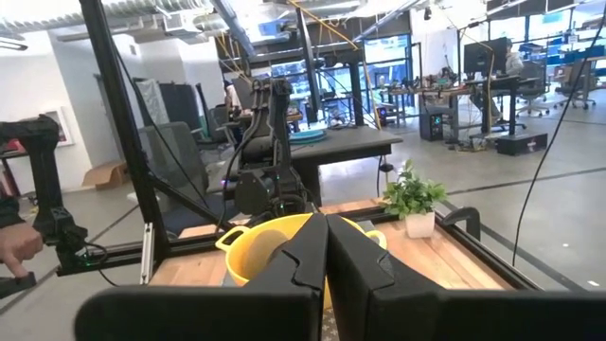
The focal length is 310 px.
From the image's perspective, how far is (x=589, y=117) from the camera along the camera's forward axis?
4.69 meters

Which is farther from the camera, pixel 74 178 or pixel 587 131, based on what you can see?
pixel 74 178

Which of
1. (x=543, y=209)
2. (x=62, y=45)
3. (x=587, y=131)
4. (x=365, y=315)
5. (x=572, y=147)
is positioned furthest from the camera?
(x=62, y=45)

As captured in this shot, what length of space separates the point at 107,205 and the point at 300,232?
198.65 inches

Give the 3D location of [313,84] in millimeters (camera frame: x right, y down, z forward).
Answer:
(59, -390, 1366)

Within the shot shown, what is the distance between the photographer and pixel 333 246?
85 millimetres

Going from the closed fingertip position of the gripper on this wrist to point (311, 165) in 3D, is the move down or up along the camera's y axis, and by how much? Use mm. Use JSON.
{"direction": "up", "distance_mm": 46}

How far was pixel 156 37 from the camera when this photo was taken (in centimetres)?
525.2

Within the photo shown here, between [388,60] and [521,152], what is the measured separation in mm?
2632

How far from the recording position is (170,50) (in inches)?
209.62

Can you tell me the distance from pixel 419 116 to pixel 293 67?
2.32m

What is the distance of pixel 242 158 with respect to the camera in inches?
24.13

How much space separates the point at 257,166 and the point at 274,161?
0.03 metres

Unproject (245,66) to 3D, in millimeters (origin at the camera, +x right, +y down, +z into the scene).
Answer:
(-937, -1807, 5245)

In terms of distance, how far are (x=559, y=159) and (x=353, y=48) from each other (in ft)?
10.81

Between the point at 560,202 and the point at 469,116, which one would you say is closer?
the point at 560,202

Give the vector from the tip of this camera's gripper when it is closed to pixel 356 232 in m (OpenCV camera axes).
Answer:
(0.005, -0.001, -0.022)

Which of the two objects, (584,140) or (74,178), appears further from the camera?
(74,178)

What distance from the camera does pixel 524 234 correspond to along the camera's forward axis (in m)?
2.14

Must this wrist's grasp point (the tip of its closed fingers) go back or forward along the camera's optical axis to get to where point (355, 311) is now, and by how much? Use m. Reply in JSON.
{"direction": "back", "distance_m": 0.041}

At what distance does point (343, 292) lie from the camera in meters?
0.08

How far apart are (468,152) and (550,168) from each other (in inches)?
40.95

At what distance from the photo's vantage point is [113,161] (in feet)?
17.73

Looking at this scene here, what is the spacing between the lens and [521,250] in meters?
1.98

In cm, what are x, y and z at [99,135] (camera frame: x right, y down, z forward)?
(-344.0, -62.8, 523.1)

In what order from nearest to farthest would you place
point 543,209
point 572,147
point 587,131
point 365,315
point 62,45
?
point 365,315 → point 543,209 → point 572,147 → point 587,131 → point 62,45

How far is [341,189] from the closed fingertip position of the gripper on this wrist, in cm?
344.1
